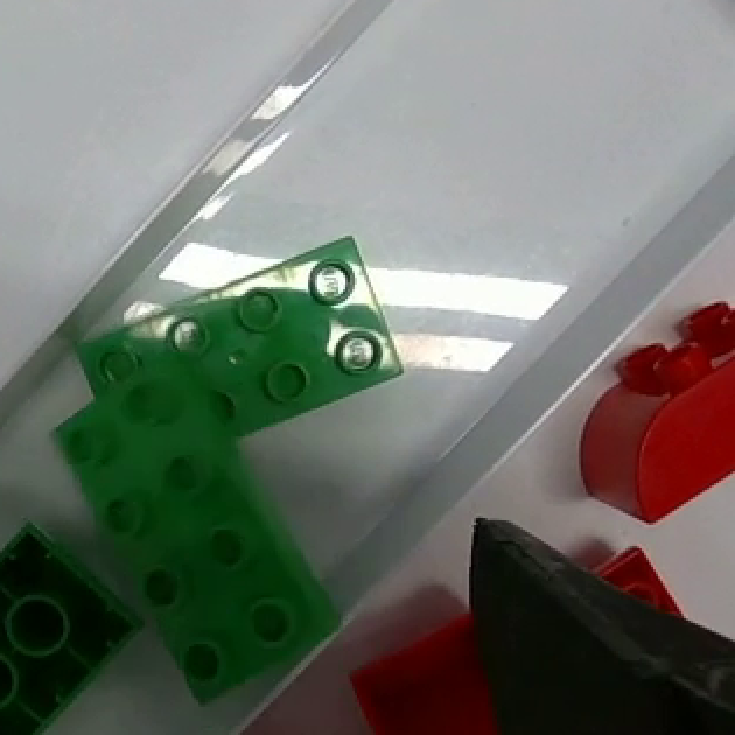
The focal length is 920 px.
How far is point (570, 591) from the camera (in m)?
0.108
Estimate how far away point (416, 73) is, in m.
0.198
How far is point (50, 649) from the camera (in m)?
0.190
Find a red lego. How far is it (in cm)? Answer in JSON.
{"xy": [696, 409], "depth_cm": 17.4}
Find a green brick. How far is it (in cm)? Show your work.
Position in the image: (229, 589)
Edges: (112, 386), (272, 665)
Size in the image = sqrt((272 - 112)**2 + (665 - 386)**2) = 322 px
Real size ~ 6.5 cm
Depth = focal length * real size / size in the image = 920 * 6.5 / 322 = 18.6 cm
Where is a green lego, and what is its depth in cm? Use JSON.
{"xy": [38, 626], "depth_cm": 19.3}
